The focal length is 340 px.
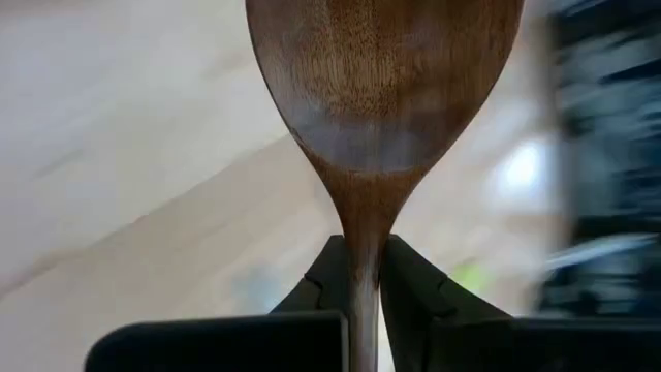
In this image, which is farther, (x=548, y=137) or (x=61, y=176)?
(x=548, y=137)

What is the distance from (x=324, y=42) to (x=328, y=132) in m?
0.022

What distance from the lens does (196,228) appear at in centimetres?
17.0

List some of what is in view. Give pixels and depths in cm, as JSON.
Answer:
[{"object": "wooden spoon", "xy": [377, 93], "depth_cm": 8.4}]

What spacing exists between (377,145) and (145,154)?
11.9cm

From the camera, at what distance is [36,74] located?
0.127 m

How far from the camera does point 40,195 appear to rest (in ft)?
0.421

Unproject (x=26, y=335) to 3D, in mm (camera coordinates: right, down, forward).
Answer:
(-117, 55, 126)

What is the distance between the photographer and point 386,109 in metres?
0.085

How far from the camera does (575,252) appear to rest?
0.586 metres

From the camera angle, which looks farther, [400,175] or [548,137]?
[548,137]

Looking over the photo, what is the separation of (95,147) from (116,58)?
40 millimetres

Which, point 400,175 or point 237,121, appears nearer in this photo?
point 400,175

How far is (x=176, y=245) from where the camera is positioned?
163 millimetres

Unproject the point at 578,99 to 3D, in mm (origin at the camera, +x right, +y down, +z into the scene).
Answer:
(399, -146, 537)

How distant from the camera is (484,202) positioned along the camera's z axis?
40.1 centimetres

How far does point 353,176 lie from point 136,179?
0.115 meters

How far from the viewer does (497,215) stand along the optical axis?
427mm
